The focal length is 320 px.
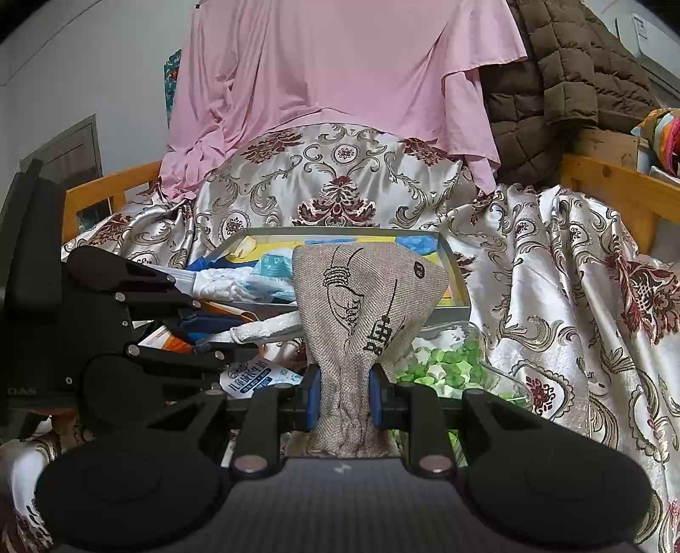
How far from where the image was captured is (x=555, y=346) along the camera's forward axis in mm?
255

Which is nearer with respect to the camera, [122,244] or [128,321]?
[128,321]

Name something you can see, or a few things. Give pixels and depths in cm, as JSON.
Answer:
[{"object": "burlap pouch", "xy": [366, 298], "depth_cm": 15.8}]

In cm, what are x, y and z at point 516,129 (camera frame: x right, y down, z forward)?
(40.6, -39.2, 58.8)

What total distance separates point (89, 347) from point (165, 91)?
135.7 cm

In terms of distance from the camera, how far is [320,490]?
0.049 m

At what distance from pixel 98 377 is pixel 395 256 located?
0.543 feet

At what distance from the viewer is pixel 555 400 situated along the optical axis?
0.198m

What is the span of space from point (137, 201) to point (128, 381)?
0.671 m

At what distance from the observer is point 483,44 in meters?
0.540

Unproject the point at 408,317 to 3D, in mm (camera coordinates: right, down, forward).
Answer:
(32, 10, 154)

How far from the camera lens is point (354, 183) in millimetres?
593

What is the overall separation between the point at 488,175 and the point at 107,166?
1.580 meters

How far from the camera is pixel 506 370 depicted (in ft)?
0.822

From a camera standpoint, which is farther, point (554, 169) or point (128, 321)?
point (554, 169)

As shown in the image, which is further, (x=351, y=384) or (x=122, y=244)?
(x=122, y=244)

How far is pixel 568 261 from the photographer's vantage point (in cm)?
34.9

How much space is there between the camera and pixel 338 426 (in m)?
0.124
